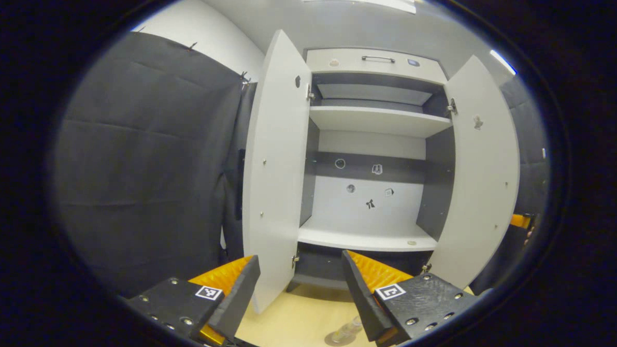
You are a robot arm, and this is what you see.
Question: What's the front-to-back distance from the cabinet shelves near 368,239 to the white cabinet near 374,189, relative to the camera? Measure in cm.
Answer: ~20.0 centimetres

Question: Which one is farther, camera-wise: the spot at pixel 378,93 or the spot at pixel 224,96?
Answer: the spot at pixel 224,96

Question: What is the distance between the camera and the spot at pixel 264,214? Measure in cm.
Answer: ~28.6 centimetres

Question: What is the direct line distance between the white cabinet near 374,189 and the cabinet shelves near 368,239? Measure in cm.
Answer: ~28.1 centimetres

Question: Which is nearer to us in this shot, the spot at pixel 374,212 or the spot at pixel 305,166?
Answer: the spot at pixel 305,166

